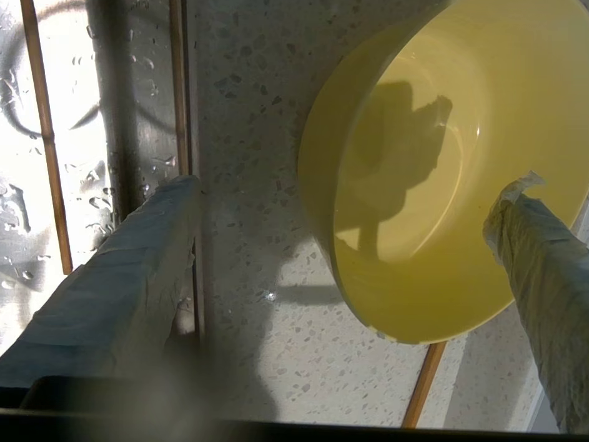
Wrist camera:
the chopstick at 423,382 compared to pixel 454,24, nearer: pixel 454,24
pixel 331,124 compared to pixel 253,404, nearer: pixel 331,124
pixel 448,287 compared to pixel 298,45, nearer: pixel 298,45
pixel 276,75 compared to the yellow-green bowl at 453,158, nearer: pixel 276,75
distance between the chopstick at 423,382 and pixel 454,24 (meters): 0.190
